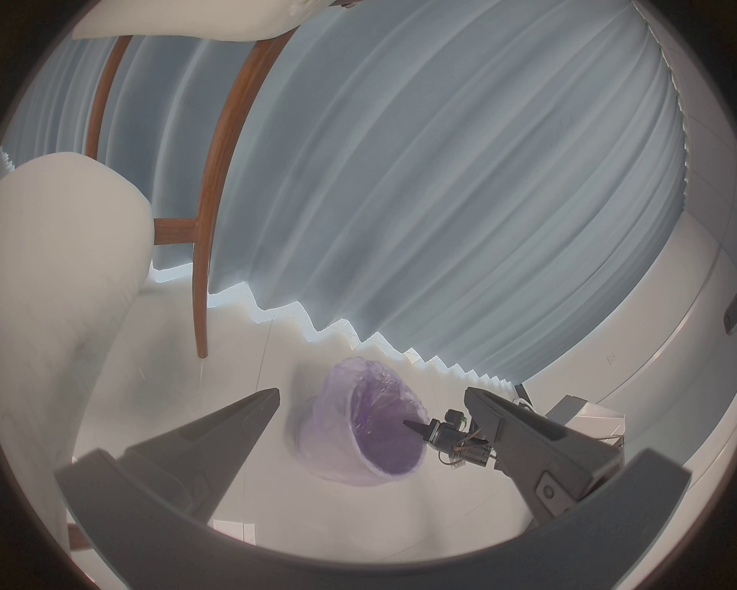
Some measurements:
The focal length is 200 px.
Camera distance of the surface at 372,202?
49.9 centimeters.
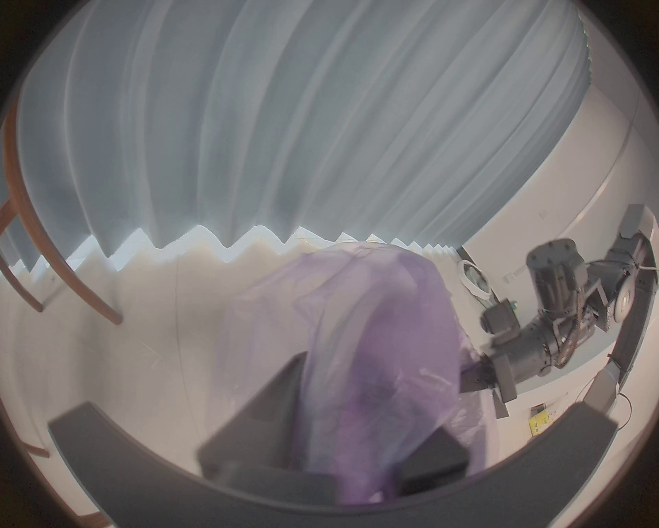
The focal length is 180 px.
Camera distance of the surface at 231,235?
50.2 centimeters.
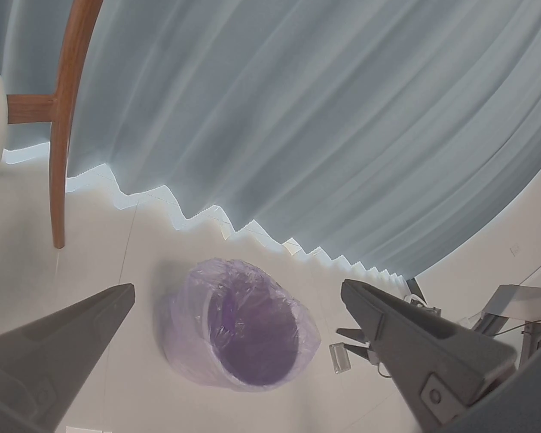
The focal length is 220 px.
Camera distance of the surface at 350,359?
85.2 centimeters.
